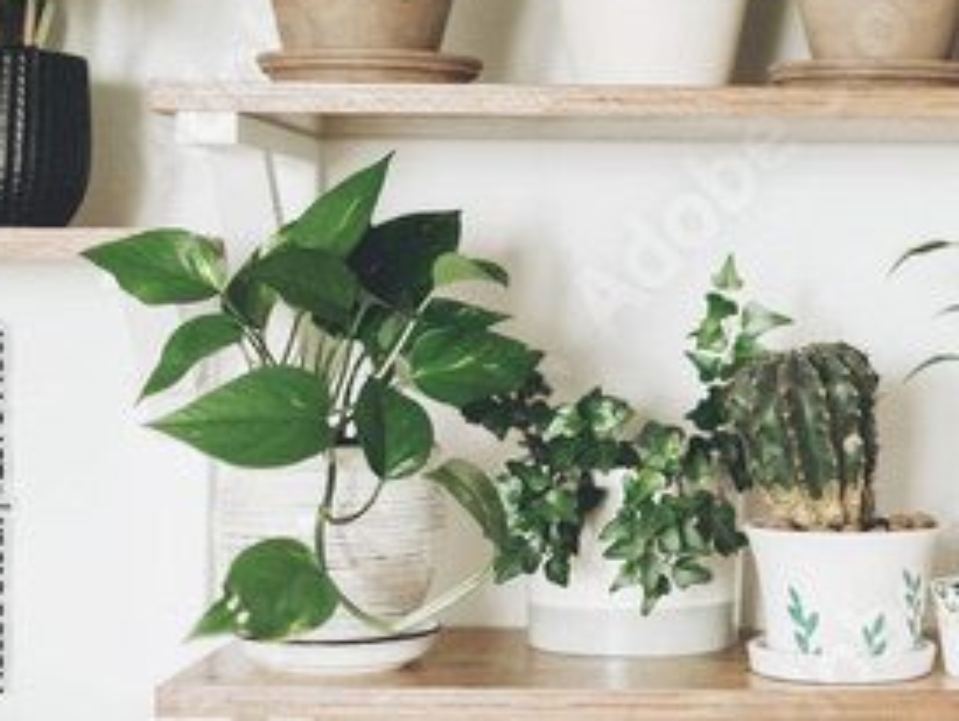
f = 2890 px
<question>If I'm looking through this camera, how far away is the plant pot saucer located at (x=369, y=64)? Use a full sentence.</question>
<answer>The distance between the lens and the plant pot saucer located at (x=369, y=64) is 1.9 meters.</answer>
